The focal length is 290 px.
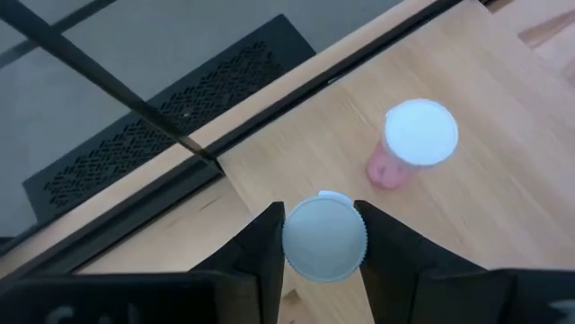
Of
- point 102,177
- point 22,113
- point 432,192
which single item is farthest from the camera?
point 22,113

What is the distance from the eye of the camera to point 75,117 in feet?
4.12

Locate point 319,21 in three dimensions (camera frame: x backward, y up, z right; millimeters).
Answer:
(-1254, 622, 125)

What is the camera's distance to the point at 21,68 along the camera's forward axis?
1.35 m

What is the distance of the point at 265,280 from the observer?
0.07 metres

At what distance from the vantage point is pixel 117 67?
1298 mm

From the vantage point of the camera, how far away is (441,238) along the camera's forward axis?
15.3cm

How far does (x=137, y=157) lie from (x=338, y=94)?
46.2 cm

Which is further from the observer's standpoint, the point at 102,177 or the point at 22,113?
the point at 22,113

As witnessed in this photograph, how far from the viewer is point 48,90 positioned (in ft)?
4.29

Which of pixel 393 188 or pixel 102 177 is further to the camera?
pixel 102 177

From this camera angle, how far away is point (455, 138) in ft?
0.34

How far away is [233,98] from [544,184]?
0.47 m

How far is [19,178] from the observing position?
121.0 cm

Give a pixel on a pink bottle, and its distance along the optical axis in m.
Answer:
(409, 148), 0.104 m

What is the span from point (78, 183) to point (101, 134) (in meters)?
0.10

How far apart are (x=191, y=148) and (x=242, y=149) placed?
35 millimetres

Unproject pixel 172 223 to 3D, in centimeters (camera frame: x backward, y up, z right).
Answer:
(-21.4, -4.3, -8.7)
